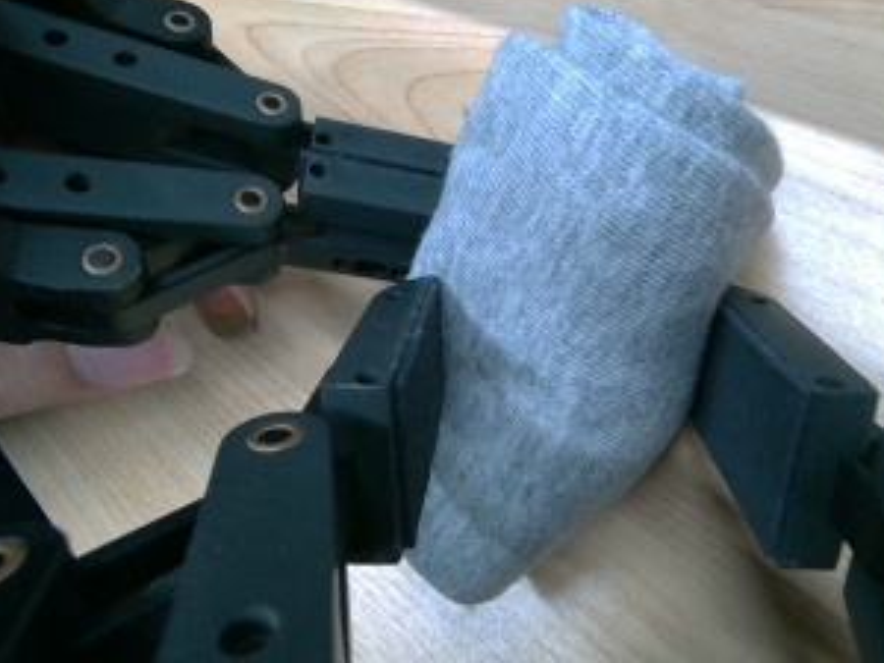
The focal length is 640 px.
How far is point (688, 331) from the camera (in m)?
0.081
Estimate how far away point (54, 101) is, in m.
0.106
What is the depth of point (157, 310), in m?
0.100
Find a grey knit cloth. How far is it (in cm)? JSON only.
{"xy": [605, 213], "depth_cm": 7.4}
